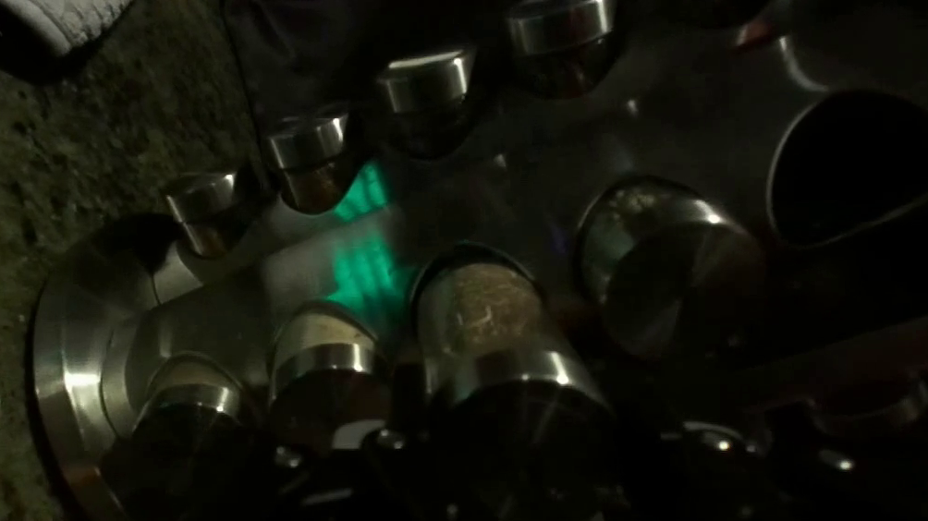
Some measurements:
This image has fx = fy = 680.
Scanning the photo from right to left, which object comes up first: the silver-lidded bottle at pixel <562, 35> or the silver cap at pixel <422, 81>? the silver-lidded bottle
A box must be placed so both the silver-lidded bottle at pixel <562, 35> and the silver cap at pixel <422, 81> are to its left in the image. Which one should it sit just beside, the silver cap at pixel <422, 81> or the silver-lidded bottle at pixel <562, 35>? the silver-lidded bottle
